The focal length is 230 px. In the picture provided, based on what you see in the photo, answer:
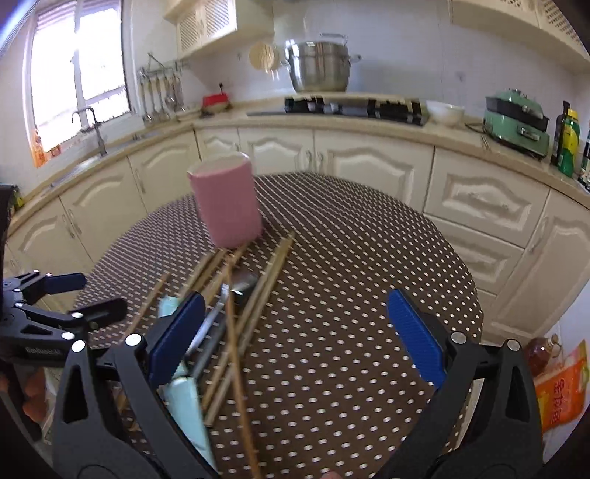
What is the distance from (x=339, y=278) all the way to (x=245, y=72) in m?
1.64

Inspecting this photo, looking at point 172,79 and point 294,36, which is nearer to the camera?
point 294,36

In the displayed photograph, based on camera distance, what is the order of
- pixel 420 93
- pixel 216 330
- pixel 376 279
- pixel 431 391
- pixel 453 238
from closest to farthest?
pixel 431 391
pixel 216 330
pixel 376 279
pixel 453 238
pixel 420 93

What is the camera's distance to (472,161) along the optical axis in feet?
1.49

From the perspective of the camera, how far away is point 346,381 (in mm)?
151

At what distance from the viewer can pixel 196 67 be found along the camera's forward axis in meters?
1.34

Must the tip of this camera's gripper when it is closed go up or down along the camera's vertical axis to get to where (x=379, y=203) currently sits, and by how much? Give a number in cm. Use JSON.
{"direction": "up", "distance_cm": 7.7}

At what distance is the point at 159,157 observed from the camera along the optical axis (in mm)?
1005

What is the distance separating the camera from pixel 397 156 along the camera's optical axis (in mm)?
599

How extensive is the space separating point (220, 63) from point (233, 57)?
0.524 feet

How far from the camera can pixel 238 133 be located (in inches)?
37.15

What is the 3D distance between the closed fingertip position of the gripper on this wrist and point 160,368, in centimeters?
8.7

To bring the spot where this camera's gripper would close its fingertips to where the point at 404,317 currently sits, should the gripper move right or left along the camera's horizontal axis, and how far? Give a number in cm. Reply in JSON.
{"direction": "right", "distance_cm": 4.9}

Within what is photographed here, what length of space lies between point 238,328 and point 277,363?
54 mm

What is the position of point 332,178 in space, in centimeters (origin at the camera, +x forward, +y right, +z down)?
(46.4, 7.5, -10.2)

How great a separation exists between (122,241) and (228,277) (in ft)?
0.85

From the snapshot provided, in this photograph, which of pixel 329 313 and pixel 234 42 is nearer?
pixel 329 313

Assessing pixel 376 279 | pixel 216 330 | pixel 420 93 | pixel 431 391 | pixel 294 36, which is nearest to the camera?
pixel 431 391

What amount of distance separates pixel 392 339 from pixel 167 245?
33.5 cm

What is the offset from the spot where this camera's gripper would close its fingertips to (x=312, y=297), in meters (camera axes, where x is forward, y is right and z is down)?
(0.100, 0.015, 0.036)

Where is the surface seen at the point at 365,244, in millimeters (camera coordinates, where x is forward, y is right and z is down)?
(293, 91, 22)

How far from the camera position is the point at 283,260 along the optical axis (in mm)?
277

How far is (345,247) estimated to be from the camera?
0.957 feet

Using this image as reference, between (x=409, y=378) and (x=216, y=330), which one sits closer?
(x=409, y=378)

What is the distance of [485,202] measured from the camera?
0.48 meters

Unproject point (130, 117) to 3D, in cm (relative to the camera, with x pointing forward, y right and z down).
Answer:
(114.3, -116.9, -77.4)

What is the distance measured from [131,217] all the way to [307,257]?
1107mm
